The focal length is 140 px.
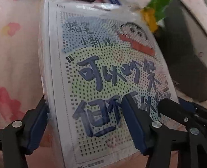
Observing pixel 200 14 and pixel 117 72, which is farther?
pixel 200 14

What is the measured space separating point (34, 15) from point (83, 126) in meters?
0.162

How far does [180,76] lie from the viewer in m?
0.292

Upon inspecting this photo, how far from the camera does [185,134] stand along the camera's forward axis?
2.94 inches

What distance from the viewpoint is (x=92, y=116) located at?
10.7 centimetres

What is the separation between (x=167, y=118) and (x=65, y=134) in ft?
0.403

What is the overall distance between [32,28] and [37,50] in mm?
33

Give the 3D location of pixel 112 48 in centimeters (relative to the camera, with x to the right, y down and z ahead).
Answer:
(1.0, -3.5, 13.5)

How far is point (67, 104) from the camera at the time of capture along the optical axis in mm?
100

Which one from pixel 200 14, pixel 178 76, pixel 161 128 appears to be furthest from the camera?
pixel 200 14

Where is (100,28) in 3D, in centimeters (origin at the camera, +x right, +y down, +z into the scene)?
(-0.2, -5.7, 13.5)

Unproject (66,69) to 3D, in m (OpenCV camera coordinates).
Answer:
(-0.029, -0.011, 0.106)

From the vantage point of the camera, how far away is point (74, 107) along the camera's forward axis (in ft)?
0.334

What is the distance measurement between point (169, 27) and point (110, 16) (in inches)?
9.14

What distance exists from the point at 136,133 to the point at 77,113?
0.150 ft

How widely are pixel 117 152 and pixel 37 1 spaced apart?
0.717 feet

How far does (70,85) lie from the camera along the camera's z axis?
4.13 inches

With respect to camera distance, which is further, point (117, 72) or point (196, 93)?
point (196, 93)

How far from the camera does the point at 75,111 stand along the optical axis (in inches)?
3.99

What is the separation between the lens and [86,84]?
11.1 centimetres

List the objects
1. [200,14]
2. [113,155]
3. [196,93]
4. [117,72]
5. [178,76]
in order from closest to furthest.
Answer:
[113,155]
[117,72]
[178,76]
[196,93]
[200,14]

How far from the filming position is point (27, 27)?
15.1cm

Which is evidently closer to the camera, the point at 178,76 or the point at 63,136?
the point at 63,136
